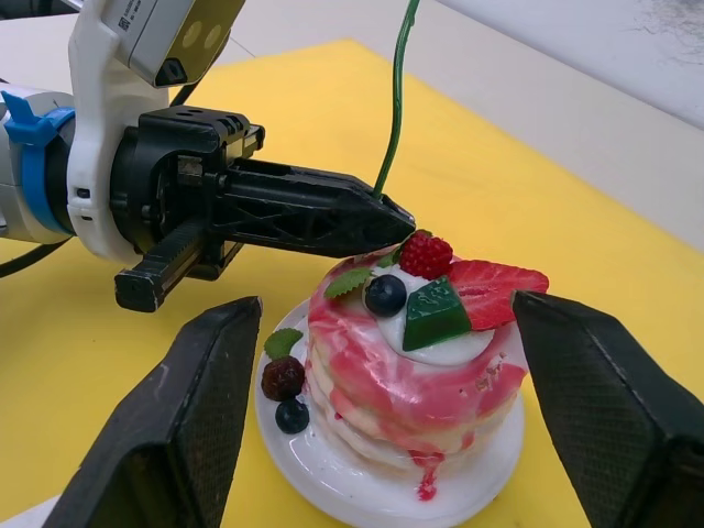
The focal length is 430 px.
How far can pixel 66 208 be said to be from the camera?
0.153 m

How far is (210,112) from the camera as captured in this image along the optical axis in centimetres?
15.6

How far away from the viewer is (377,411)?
5.57 inches

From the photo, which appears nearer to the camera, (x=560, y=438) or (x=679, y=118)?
(x=560, y=438)

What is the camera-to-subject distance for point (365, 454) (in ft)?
0.526

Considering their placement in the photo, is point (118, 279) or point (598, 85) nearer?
point (118, 279)

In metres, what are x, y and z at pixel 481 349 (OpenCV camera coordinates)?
(0.044, 0.028, 0.144)

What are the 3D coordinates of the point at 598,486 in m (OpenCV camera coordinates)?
(0.040, 0.036, 0.069)

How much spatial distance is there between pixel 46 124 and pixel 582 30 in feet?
2.013

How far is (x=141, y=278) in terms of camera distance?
120 mm

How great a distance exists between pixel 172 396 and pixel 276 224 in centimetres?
9.3

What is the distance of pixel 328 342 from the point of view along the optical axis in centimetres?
14.9

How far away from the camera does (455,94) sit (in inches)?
17.94

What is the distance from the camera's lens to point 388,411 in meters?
0.138

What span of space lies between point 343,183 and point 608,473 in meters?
0.114

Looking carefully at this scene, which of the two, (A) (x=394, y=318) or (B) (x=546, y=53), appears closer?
(A) (x=394, y=318)

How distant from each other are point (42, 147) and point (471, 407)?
166 mm

